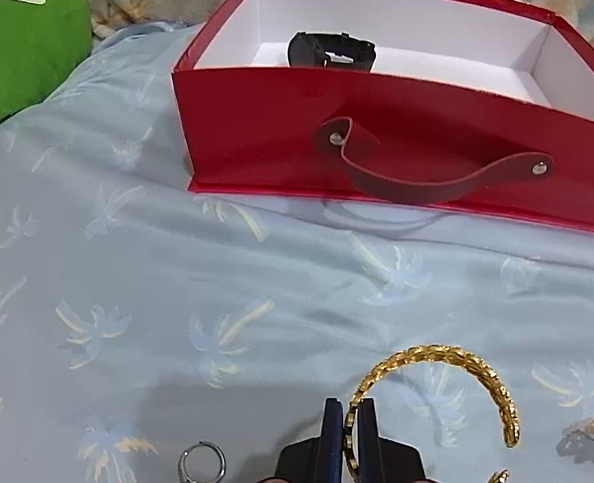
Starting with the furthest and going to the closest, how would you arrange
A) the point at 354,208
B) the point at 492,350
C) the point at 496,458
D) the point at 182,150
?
the point at 182,150
the point at 354,208
the point at 492,350
the point at 496,458

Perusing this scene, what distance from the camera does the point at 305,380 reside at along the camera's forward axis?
0.593 ft

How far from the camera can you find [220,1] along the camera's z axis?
0.473m

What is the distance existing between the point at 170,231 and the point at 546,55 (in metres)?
0.420

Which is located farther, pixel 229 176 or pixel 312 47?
pixel 312 47

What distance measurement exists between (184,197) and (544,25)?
16.02 inches

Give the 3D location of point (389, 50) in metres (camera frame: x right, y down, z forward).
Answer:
(0.094, -0.213, 0.412)

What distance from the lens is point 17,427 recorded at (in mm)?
160

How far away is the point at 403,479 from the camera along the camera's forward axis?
0.240 feet

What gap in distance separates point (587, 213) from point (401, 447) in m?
0.259

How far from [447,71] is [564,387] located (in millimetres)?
335

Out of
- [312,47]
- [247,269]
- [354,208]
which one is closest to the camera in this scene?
[247,269]

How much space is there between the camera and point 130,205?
262 mm

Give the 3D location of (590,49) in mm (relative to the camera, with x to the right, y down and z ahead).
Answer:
(262, -195, 284)

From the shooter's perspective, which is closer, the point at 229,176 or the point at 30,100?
the point at 229,176

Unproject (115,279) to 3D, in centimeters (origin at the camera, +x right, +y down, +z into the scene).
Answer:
(-10.7, 1.9, 22.4)

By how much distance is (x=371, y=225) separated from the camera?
250mm

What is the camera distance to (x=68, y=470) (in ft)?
0.487

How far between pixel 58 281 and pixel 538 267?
0.958 feet

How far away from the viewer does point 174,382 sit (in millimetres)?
181

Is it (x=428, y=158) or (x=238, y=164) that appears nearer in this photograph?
(x=428, y=158)

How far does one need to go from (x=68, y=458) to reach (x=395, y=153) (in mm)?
241

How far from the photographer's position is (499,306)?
0.205 m
